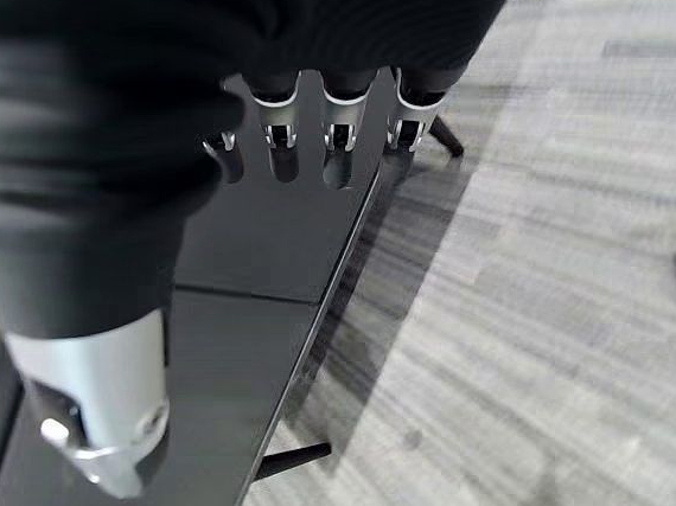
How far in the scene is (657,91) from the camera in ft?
1.943

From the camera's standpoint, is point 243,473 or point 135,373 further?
point 243,473

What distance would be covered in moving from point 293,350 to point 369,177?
276 mm

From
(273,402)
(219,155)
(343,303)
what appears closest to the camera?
(219,155)

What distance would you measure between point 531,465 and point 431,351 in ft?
0.728

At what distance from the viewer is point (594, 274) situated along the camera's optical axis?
1.914 ft

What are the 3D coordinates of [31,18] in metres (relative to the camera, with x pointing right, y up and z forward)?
(-0.038, 0.029, 0.044)

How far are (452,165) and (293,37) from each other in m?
0.748

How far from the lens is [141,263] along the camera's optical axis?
67mm

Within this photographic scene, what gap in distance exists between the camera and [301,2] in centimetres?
6.7

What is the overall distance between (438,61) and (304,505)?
3.092ft

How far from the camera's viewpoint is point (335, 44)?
0.078m

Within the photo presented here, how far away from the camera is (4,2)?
42 mm

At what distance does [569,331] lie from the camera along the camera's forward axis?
0.583m

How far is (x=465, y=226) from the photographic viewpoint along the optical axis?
72.3 cm

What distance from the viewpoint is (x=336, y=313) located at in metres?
0.872

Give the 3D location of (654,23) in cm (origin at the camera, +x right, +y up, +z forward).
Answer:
(48.5, 35.4, 61.6)

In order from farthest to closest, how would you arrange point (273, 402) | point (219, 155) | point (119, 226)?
1. point (273, 402)
2. point (219, 155)
3. point (119, 226)

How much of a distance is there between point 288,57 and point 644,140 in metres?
0.695

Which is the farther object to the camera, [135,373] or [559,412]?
[559,412]

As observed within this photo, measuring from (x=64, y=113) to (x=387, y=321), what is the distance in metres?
0.760

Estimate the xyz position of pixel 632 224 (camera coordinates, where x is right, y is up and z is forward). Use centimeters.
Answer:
(41.9, 4.0, 57.0)
